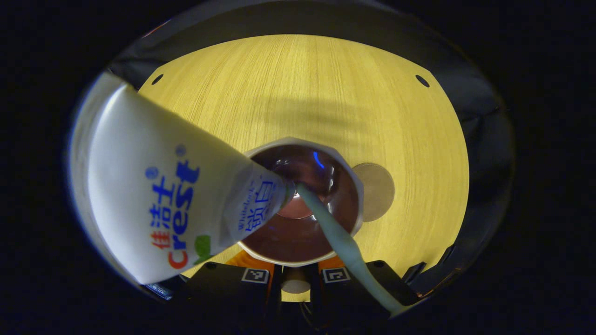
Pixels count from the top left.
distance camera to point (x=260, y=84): 8.9 in.
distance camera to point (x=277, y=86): 9.0 in.
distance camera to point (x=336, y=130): 9.6 in.
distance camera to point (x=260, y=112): 9.2 in.
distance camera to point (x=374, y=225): 9.6 in.
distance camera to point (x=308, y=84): 9.1 in.
